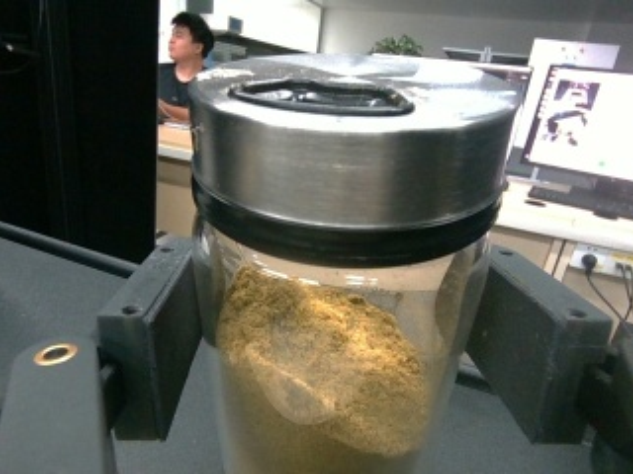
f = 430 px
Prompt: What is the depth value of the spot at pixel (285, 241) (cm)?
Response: It's roughly 6.4 centimetres from the lens.

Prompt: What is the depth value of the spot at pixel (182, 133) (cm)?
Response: It's roughly 206.0 centimetres from the lens.

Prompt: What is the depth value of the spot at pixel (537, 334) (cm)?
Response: It's roughly 8.0 centimetres from the lens.

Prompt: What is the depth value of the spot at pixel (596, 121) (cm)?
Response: It's roughly 172.1 centimetres from the lens.

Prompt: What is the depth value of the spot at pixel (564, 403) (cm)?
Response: It's roughly 7.8 centimetres from the lens.

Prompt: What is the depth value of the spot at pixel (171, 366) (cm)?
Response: It's roughly 7.8 centimetres from the lens.

